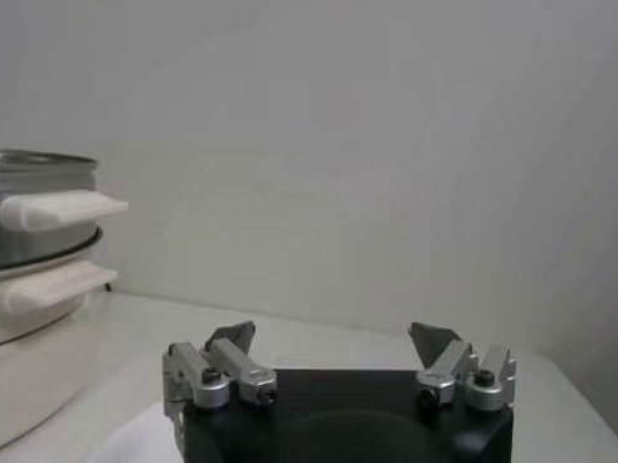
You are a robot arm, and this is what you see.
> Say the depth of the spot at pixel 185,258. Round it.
63 cm.
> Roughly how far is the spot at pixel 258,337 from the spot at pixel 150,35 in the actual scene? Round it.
45 cm.
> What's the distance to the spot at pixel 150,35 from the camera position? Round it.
59 cm.
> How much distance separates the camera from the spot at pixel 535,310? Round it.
56 cm.
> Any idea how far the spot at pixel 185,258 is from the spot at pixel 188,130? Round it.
19 cm.
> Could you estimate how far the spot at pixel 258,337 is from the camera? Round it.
55 cm.
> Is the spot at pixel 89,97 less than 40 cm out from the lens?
No.
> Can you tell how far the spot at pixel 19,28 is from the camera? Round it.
61 cm.
